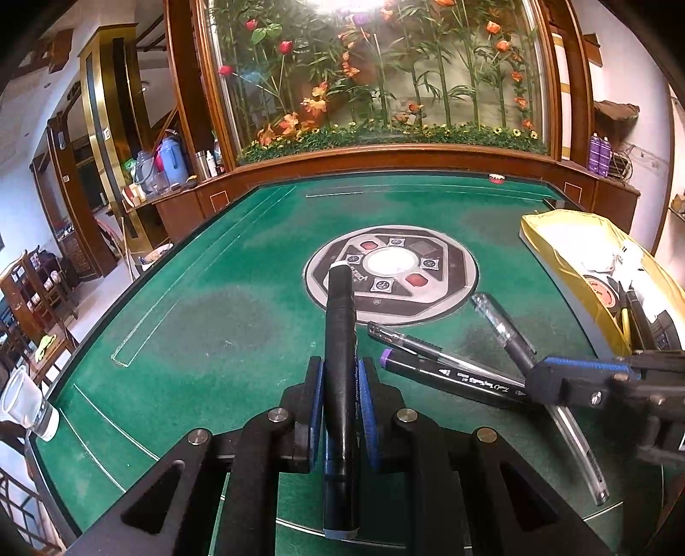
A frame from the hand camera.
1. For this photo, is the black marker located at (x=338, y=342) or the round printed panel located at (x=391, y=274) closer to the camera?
black marker
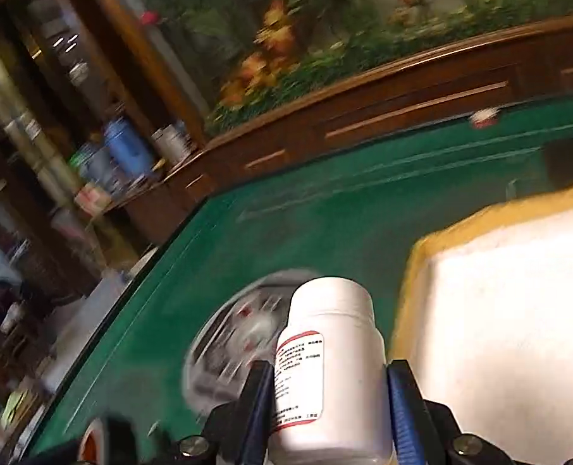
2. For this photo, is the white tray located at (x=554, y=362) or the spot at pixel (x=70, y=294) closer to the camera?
white tray located at (x=554, y=362)
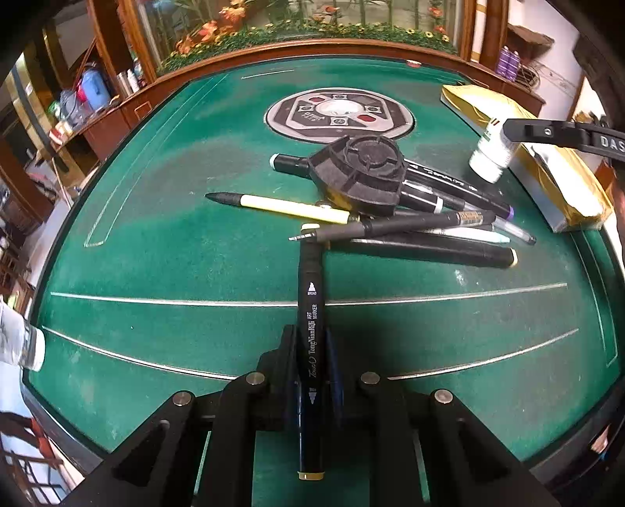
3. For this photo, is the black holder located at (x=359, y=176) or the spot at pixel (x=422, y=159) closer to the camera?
black holder located at (x=359, y=176)
